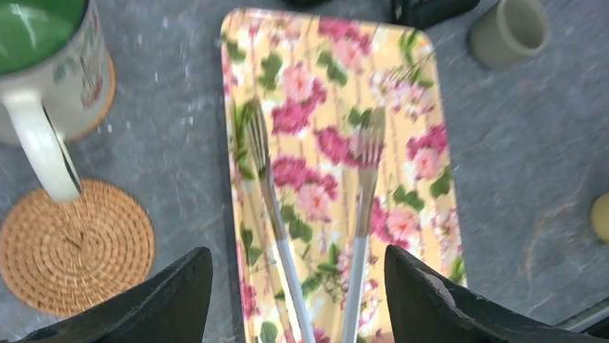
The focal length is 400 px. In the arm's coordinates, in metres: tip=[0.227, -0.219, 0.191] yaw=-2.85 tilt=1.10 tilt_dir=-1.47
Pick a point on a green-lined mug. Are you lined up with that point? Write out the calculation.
Green-lined mug: at (16, 51)
Going straight down, the gripper lands at: (220, 269)
Offset right in the picture: about -0.146 m
Offset up in the picture: about 0.146 m
Picture right, in the arm's axes = (cos(yaw), sin(yaw)) = (cos(-2.85), sin(-2.85)) = (-0.958, -0.287)
Picture up, in the arm's axes = (-sin(yaw), cos(yaw)) = (0.287, -0.958)
Move = offset right * picture right + offset up * picture up = -0.146 * (-0.958, -0.287) + 0.146 * (0.287, -0.958) = (0.182, -0.098) m
New position = tip + move = (0.227, -0.219) + (0.182, -0.098) = (0.409, -0.317) m
Distance to move = sqrt(0.182^2 + (-0.098)^2) = 0.207 m
Lined up (within 0.02 m)? 0.207 >= 0.02, so no
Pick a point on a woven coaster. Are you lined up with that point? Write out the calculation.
Woven coaster: at (75, 246)
Going straight down, the gripper lands at: (220, 269)
Offset right in the picture: about -0.102 m
Offset up in the picture: about 0.015 m
Picture right, in the arm's axes = (cos(yaw), sin(yaw)) = (cos(-2.85), sin(-2.85)) = (-0.958, -0.287)
Picture up, in the arm's axes = (-sin(yaw), cos(yaw)) = (0.287, -0.958)
Move = offset right * picture right + offset up * picture up = -0.102 * (-0.958, -0.287) + 0.015 * (0.287, -0.958) = (0.102, 0.015) m
New position = tip + move = (0.227, -0.219) + (0.102, 0.015) = (0.329, -0.204) m
Distance to move = sqrt(0.102^2 + 0.015^2) = 0.103 m
Lined up (within 0.02 m)? 0.103 >= 0.02, so no
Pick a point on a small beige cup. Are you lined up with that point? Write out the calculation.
Small beige cup: at (520, 10)
Going straight down, the gripper lands at: (220, 269)
Offset right in the picture: about 0.297 m
Offset up in the picture: about 0.268 m
Picture right, in the arm's axes = (cos(yaw), sin(yaw)) = (cos(-2.85), sin(-2.85)) = (-0.958, -0.287)
Picture up, in the arm's axes = (-sin(yaw), cos(yaw)) = (0.287, -0.958)
Move = offset right * picture right + offset up * picture up = 0.297 * (-0.958, -0.287) + 0.268 * (0.287, -0.958) = (-0.208, -0.342) m
New position = tip + move = (0.227, -0.219) + (-0.208, -0.342) = (0.019, -0.561) m
Distance to move = sqrt((-0.208)^2 + (-0.342)^2) = 0.400 m
Lined up (within 0.02 m)? 0.400 >= 0.02, so no
